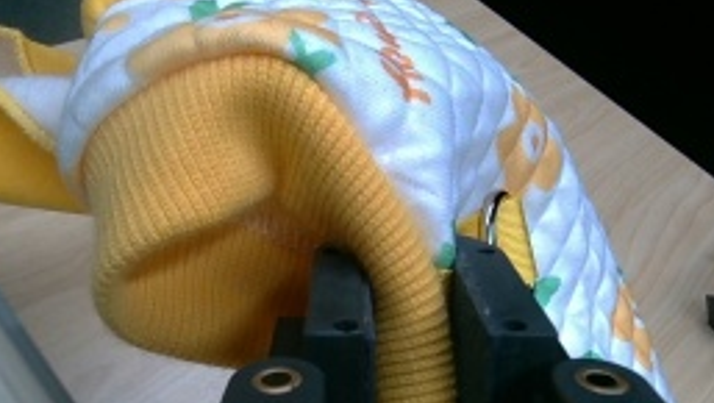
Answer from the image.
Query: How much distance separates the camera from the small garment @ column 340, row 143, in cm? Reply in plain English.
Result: Somewhere near 8.9 cm.
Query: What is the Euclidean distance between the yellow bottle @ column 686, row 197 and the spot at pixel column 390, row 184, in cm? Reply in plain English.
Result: I don't see a yellow bottle.
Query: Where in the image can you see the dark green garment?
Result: I don't see any dark green garment in this image.
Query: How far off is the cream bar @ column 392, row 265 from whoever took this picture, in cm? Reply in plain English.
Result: This photo doesn't show any cream bar.
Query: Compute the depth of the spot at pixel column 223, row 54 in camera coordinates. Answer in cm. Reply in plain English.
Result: 9.0 cm.
